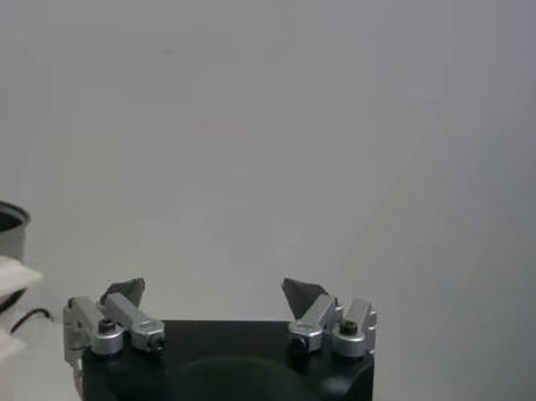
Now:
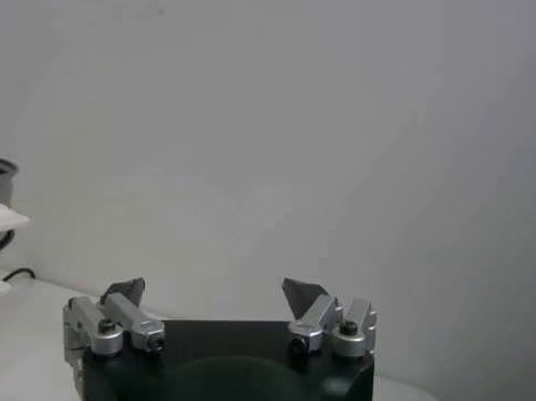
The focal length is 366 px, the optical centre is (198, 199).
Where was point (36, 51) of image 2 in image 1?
[45, 92]
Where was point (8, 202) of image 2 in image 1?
[21, 253]
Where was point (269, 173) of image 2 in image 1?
[283, 204]
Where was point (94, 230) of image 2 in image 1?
[107, 267]
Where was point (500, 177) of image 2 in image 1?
[527, 201]
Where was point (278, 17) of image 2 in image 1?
[283, 48]
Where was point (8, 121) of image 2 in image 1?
[19, 162]
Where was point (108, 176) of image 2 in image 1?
[120, 213]
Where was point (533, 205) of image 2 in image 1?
out of view
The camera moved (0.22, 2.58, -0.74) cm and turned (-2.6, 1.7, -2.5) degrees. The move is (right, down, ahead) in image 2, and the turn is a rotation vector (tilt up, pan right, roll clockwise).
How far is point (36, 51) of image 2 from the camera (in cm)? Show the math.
Match in image 1: (45, 92)
Lens distortion: small
Without the rotation = (45, 92) rotated by (2.6, -1.7, 2.5) degrees = (35, 65)
Disparity in y = 65 − 51 = 14 px
Pixels from centre = 65 − 199 = -134 px
Depth = (focal length × move down − pixels from centre × move ahead) / disparity = (366 × 2.58 − (-134) × (-0.74)) / 14 = (944.28 − 99.16) / 14 = 845.12 / 14 = 60.4 cm
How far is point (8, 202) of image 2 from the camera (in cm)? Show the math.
Match in image 1: (21, 253)
Lens distortion: small
Without the rotation = (21, 253) rotated by (2.6, -1.7, 2.5) degrees = (7, 229)
Disparity in y = 229 − 202 = 27 px
Pixels from centre = 229 − 199 = 30 px
Depth = (focal length × move down − pixels from centre × move ahead) / disparity = (366 × 2.58 − 30 × (-0.74)) / 27 = (944.28 − (-22.2)) / 27 = 966.48 / 27 = 35.8 cm
